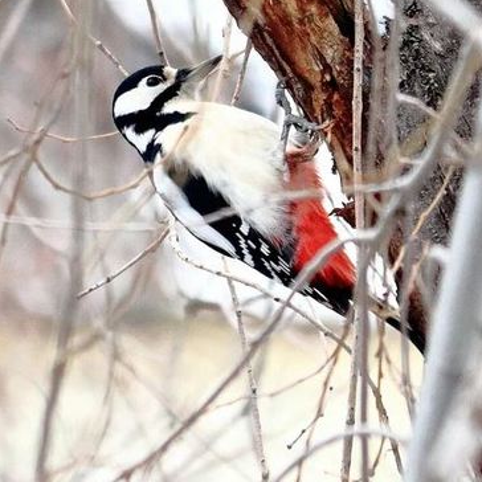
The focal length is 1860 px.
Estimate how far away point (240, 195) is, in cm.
92.1
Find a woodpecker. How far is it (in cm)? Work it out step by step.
Position in the image: (232, 178)
Edge pixels: (129, 77), (391, 323)
Apparent size = √((391 - 129)² + (323 - 77)²) = 359 px
True size ≈ 17.8 cm
Depth = focal length × true size / apparent size = 1860 × 17.8 / 359 = 92.2 cm
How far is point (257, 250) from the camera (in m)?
0.926
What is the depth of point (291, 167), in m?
0.926
